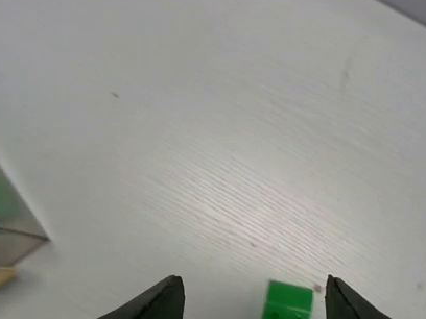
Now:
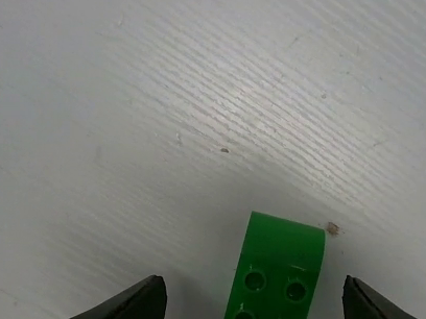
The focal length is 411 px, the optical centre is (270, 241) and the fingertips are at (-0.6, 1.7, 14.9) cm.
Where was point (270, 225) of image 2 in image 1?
[281, 286]
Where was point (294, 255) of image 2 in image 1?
[296, 302]
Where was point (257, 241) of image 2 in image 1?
[274, 295]
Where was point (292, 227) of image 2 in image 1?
[294, 287]
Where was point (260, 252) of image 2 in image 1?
[276, 301]
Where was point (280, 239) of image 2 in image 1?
[287, 293]
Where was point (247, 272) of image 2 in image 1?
[269, 312]
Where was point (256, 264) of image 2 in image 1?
[274, 307]
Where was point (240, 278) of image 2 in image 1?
[265, 316]
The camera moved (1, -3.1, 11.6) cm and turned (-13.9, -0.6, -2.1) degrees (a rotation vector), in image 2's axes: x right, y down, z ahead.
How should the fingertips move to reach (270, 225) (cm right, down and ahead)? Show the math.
In image 1: (281, 286)
Lens distortion: small
With the camera's turn undone = (281, 286) rotated by (13.9, 0.6, 2.1) degrees = (286, 186)
Parallax in y = 186 − 225 = -39 px
Pixels from centre = 186 − 241 = -55 px
Depth = (focal length × move down − pixels from centre × move ahead) ÷ parallax = (411 × (-3.1) − (-55) × 11.6) ÷ (-39) = (-1274.1 − (-638)) ÷ (-39) = -636.1 ÷ (-39) = 16.3 cm
Right of the camera = (x − centre x) × depth ÷ focal length = (270 − 270) × 16.3 ÷ 411 = 0.0 cm
Down from the camera = (y − centre y) × depth ÷ focal length = (225 − 241) × 16.3 ÷ 411 = -0.6 cm
Offset = (right, down, depth) − fingertips = (0.0, -0.6, 16.3) − (-0.6, 1.7, 14.9) = (0.6, -2.3, 1.4) cm
Between the fingers? no
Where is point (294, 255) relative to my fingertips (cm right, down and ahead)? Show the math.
In image 1: (296, 302)
Lens distortion: small
With the camera's turn undone = (296, 302) rotated by (13.9, 0.6, 2.1) degrees = (300, 203)
Parallax in y = 203 − 255 = -52 px
Pixels from centre = 203 − 241 = -38 px
Depth = (focal length × move down − pixels from centre × move ahead) ÷ parallax = (411 × (-3.1) − (-38) × 11.6) ÷ (-52) = (-1274.1 − (-440.8)) ÷ (-52) = -833.3 ÷ (-52) = 16.0 cm
Right of the camera = (x − centre x) × depth ÷ focal length = (294 − 270) × 16.0 ÷ 411 = 0.9 cm
Down from the camera = (y − centre y) × depth ÷ focal length = (255 − 241) × 16.0 ÷ 411 = 0.5 cm
Offset = (right, down, depth) − fingertips = (0.9, 0.5, 16.0) − (-0.6, 1.7, 14.9) = (1.5, -1.2, 1.1) cm
Between the fingers? maybe
